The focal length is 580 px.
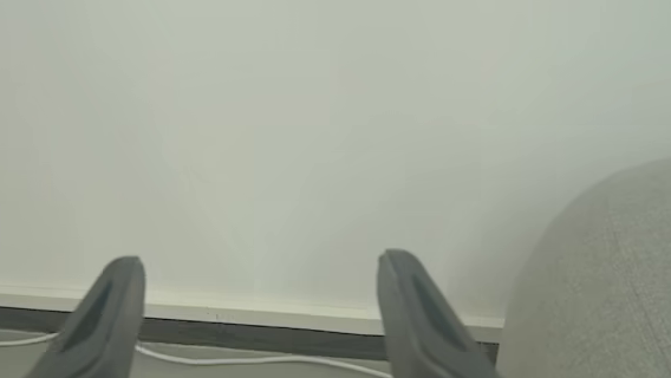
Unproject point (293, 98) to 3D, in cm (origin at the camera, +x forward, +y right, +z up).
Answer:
(54.7, -4.1, 8.5)

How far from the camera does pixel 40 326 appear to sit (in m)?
0.761

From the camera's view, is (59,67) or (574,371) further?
(59,67)

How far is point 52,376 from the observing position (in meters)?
0.075

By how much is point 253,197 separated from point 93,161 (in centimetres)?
18.2

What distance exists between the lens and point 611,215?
1.157 feet

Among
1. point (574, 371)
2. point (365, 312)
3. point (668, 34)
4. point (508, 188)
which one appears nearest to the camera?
point (574, 371)

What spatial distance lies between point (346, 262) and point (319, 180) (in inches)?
4.35

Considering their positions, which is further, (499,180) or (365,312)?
(365,312)

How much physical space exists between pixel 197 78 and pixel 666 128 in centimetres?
41.1

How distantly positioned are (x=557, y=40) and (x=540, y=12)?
0.092 feet

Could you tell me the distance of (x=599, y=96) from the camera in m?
0.517

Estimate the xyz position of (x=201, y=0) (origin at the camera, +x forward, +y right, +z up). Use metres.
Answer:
(0.505, -0.119, 0.166)

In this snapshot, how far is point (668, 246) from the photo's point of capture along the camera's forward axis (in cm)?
30.6

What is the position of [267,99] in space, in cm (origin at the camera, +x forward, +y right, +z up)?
(55.1, -6.6, 8.5)

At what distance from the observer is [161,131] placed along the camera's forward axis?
1.913 feet

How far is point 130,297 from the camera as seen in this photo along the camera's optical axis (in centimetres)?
9.3

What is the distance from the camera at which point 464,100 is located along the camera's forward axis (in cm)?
53.1

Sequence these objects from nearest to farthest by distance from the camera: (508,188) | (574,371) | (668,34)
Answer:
(574,371) < (668,34) < (508,188)

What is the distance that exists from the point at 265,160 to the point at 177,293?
0.783ft

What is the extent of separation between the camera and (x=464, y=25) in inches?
19.53

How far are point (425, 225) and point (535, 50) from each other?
196 millimetres

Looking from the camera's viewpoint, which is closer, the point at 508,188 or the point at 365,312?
the point at 508,188
